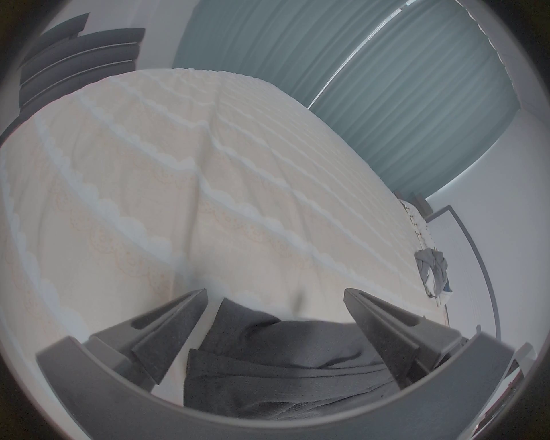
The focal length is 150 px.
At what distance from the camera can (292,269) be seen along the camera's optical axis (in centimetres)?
13.9

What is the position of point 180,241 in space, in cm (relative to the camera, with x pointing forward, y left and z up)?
(9.4, 6.6, -1.5)

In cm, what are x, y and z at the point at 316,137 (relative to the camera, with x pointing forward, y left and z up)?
(47.9, -14.9, 29.6)

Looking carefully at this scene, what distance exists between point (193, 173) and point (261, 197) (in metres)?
0.075

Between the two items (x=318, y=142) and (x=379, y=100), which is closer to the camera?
(x=318, y=142)

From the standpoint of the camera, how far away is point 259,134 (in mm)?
247

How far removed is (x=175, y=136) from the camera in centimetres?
13.6

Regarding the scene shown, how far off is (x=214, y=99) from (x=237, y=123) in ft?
0.282

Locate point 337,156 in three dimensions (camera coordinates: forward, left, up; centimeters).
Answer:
(48.8, -22.5, 23.0)

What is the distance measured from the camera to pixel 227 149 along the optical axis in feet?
0.578

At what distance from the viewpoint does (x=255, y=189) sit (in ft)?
0.542

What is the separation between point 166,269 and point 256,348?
78 millimetres

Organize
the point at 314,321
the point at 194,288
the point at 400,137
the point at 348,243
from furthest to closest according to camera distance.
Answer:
1. the point at 400,137
2. the point at 348,243
3. the point at 314,321
4. the point at 194,288

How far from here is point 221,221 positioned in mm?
122

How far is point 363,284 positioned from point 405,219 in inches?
38.57

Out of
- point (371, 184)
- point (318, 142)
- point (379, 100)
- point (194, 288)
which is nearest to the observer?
point (194, 288)

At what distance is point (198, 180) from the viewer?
0.417ft

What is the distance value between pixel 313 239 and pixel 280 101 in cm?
66.4

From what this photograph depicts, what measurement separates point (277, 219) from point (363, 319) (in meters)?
0.120

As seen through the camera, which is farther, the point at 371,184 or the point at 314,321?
the point at 371,184

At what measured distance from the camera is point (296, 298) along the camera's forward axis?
12.4 cm

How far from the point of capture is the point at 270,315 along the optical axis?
0.337 ft
